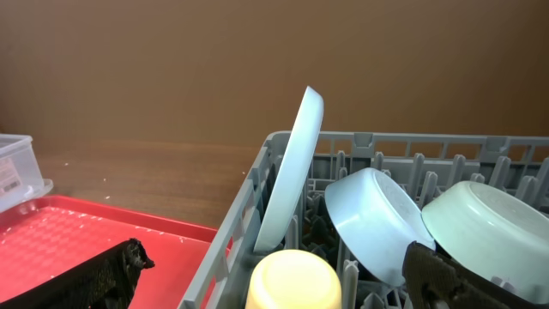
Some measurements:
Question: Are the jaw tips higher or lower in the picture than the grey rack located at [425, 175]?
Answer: lower

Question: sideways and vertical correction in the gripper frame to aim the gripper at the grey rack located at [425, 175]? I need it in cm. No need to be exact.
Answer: right: 21, down: 12

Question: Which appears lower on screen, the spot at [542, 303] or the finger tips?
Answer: the spot at [542, 303]

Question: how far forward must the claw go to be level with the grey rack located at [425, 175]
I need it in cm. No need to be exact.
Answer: 27

